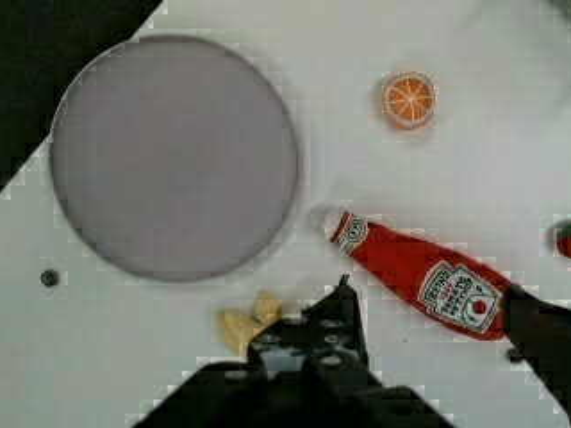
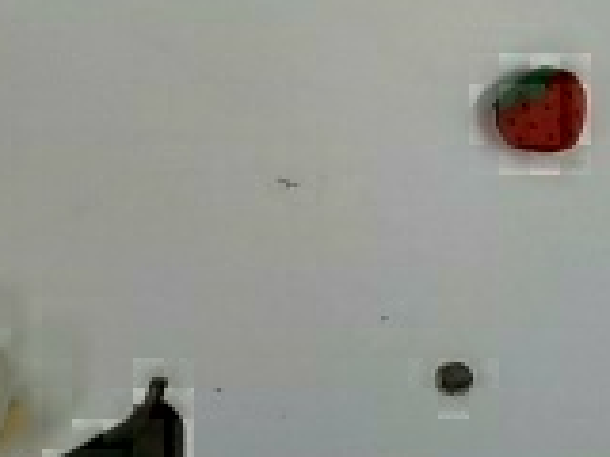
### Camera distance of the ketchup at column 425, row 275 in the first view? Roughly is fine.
In camera coordinates, the ketchup at column 425, row 275 in the first view has a depth of 0.51 m.

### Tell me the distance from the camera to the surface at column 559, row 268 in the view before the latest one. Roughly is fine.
Seen from the camera, the surface at column 559, row 268 in the view before the latest one lies at a depth of 0.53 m.

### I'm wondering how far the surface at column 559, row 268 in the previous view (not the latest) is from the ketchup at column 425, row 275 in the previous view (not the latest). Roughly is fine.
The ketchup at column 425, row 275 in the previous view (not the latest) and the surface at column 559, row 268 in the previous view (not the latest) are 0.14 m apart.

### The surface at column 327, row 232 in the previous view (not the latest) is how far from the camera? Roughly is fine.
Seen from the camera, the surface at column 327, row 232 in the previous view (not the latest) lies at a depth of 0.55 m.

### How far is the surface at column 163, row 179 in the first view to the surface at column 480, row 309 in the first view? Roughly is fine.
The surface at column 480, row 309 in the first view lies at a distance from the surface at column 163, row 179 in the first view of about 0.32 m.

